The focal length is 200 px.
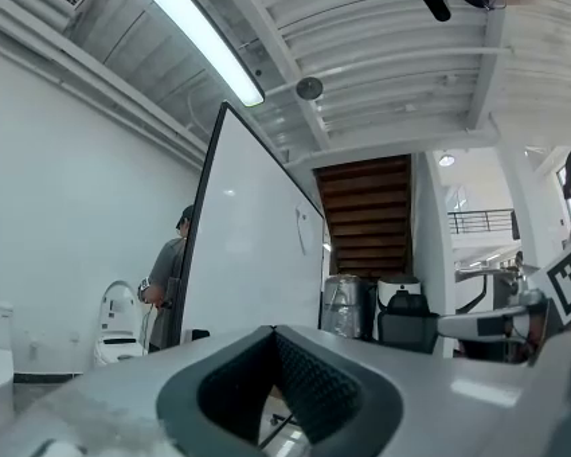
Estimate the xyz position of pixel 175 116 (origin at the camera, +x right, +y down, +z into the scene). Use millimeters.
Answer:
(-1294, -1346, 2011)

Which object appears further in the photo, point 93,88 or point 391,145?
point 391,145

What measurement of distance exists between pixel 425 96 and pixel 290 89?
1.353 m

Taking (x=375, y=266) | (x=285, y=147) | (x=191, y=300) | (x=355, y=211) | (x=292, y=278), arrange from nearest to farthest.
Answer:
(x=191, y=300), (x=292, y=278), (x=285, y=147), (x=355, y=211), (x=375, y=266)

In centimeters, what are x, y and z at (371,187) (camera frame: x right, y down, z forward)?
(121.5, -56.9, 274.3)

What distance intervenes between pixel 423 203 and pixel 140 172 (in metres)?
3.417

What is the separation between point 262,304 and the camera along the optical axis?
76.3 centimetres

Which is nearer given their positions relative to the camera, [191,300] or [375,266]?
[191,300]

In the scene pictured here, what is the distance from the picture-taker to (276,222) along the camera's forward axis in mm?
895

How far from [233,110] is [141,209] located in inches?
70.33

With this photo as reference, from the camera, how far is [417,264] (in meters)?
2.970

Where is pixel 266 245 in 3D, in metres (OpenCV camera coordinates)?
(-0.075, 0.068, 0.812)

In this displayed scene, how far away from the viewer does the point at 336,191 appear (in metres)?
2.871

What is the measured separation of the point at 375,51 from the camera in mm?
1273

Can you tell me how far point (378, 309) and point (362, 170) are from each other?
6.142 ft

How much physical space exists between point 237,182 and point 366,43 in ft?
5.396

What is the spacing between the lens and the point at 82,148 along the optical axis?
1262 mm

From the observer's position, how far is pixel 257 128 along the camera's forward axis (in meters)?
2.000

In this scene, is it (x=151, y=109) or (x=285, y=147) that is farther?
(x=285, y=147)

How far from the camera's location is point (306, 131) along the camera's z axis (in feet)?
7.329

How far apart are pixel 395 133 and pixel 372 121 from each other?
0.283 meters

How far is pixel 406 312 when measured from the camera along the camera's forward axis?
155.8 centimetres

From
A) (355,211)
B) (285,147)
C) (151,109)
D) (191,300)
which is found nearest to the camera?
(191,300)
